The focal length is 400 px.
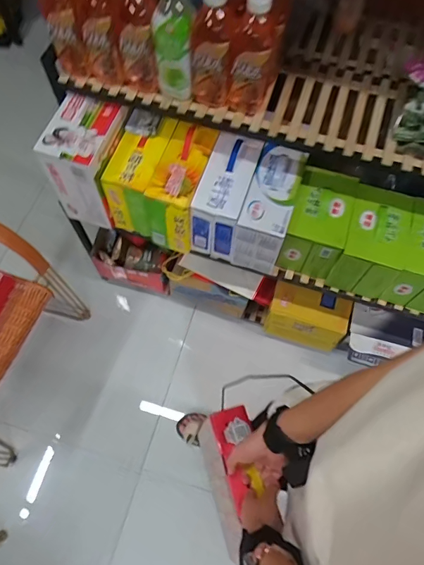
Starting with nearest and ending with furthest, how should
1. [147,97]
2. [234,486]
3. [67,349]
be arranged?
1. [234,486]
2. [147,97]
3. [67,349]

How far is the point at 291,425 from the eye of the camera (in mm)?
517

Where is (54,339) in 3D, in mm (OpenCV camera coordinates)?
(-590, 215, 1483)

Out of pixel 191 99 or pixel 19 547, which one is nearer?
pixel 191 99

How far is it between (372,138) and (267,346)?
0.778m

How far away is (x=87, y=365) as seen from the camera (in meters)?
1.553

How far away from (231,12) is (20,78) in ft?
5.716

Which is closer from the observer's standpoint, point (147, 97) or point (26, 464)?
point (147, 97)

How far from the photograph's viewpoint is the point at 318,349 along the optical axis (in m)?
1.385

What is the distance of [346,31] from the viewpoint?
954 mm

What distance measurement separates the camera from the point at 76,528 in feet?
4.420

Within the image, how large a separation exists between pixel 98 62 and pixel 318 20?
0.544 m

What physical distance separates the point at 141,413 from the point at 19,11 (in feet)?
6.290

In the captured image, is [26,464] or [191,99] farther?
[26,464]

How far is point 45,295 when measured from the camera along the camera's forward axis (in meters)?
1.068

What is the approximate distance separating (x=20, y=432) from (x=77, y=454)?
22.0 centimetres

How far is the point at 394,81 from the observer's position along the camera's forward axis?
90.1cm

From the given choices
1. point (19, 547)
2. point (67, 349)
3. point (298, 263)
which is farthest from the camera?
point (67, 349)

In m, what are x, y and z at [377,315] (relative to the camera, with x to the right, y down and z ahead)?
(0.516, 0.104, 1.236)

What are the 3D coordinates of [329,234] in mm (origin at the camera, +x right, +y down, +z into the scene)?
(275, -111, 928)

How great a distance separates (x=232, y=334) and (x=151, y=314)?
411 millimetres

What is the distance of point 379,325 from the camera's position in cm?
123.9

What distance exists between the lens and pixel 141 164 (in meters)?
0.937
